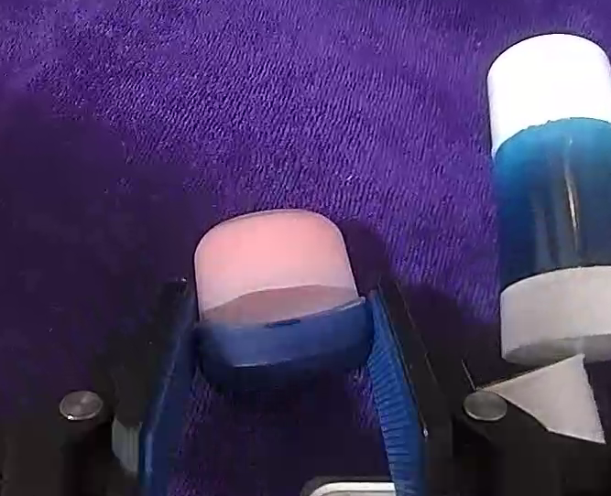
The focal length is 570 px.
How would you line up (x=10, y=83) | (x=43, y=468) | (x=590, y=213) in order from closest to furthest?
1. (x=43, y=468)
2. (x=590, y=213)
3. (x=10, y=83)

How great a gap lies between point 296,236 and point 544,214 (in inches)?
2.10

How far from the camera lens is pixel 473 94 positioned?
0.504ft

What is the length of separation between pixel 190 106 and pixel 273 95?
2.3 cm

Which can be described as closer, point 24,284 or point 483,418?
point 483,418

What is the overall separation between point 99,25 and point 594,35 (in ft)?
0.507

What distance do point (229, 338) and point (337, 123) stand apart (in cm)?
6.9

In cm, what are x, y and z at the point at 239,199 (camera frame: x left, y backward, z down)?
(1.7, -14.2, -1.2)

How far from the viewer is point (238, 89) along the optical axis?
153mm

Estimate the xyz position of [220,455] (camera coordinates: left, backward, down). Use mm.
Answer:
(18, -120, 47)

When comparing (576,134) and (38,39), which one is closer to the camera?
(576,134)

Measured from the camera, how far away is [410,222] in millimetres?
140

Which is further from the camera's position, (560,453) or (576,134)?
(576,134)

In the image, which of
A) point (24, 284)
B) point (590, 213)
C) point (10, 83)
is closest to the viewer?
point (590, 213)

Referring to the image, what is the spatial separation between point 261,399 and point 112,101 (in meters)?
0.093

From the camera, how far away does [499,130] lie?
129 mm

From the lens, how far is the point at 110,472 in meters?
0.073

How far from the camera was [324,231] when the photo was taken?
0.123m

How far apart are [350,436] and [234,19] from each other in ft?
0.406

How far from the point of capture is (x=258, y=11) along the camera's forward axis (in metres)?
0.163

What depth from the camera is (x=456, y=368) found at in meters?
0.094

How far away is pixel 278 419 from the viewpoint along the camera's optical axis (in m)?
0.123

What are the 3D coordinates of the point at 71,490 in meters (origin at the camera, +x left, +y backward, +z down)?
(0.030, -0.065, 0.033)
